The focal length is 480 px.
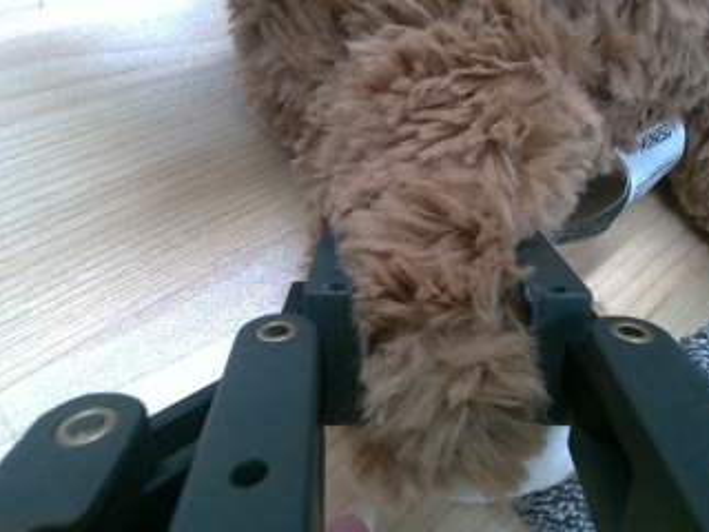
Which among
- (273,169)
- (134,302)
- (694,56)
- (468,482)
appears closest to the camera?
(468,482)

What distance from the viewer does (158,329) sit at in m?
0.129

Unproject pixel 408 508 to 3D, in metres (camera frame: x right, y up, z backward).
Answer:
(0.012, -0.052, -0.101)

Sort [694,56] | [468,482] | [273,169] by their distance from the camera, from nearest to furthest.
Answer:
[468,482] → [694,56] → [273,169]

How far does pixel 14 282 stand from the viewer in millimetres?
131

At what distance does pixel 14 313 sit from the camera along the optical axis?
0.127m

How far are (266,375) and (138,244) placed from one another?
0.292 ft

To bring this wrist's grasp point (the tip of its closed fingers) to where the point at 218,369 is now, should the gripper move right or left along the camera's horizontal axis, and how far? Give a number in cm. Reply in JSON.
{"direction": "left", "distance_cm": 4.9}

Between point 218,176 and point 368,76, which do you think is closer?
point 368,76

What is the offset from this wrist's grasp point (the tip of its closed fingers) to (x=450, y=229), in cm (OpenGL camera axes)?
(0.2, 0.2, 2.5)

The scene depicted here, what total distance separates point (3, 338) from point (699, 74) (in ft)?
0.602

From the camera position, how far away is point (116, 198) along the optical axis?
14.4 centimetres

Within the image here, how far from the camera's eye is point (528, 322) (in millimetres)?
78

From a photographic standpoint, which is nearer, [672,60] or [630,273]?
[672,60]

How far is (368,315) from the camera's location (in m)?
0.080

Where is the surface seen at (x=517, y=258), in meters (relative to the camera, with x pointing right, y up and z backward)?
(0.030, 0.001, -0.085)

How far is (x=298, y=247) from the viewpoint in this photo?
0.472 ft

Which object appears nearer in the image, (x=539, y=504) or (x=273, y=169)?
(x=539, y=504)

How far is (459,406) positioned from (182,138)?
124mm

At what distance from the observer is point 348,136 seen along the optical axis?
0.095m

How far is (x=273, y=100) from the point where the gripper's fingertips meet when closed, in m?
0.063

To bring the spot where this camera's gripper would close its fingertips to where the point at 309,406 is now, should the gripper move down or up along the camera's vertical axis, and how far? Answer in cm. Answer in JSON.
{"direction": "down", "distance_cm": 2.2}

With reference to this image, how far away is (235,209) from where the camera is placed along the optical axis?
14.7cm

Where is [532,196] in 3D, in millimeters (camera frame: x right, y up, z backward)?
(32, 12, -83)

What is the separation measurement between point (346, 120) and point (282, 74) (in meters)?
0.042

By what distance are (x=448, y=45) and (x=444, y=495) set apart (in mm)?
81

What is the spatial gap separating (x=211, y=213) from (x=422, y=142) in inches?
3.16
